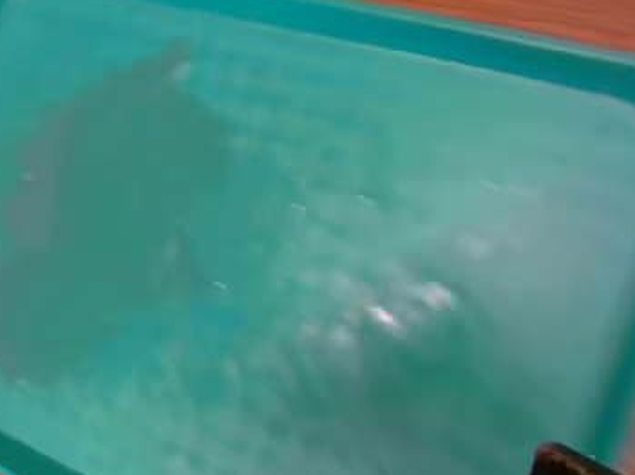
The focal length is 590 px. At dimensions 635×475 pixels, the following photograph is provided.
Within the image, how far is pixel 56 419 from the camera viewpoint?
1.074 ft

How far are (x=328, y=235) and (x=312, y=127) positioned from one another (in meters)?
0.057

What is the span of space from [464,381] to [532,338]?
1.45 inches

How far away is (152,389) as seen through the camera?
1.038 ft

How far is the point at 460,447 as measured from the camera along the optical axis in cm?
28.3

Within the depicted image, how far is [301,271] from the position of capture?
1.001 ft

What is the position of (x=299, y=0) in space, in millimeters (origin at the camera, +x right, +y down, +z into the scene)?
(-10, -121, 305)

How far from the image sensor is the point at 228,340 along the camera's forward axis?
310 millimetres

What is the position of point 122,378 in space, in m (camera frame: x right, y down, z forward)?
(-0.111, 0.080, 0.321)

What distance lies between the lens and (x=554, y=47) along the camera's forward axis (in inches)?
10.94

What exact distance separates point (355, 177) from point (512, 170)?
0.073m

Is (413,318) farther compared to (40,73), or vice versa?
(40,73)

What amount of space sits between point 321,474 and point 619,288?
0.537 ft

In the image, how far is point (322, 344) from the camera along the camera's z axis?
11.79 inches

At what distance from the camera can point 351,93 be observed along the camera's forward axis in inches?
12.08

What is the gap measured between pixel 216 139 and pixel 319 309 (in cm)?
10.8

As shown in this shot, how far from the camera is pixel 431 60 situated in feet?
0.984

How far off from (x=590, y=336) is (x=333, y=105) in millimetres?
163

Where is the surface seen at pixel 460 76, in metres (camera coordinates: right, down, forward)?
(0.068, -0.077, 0.297)

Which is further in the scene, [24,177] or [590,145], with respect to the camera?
[24,177]

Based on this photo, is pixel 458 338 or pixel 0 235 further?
pixel 0 235
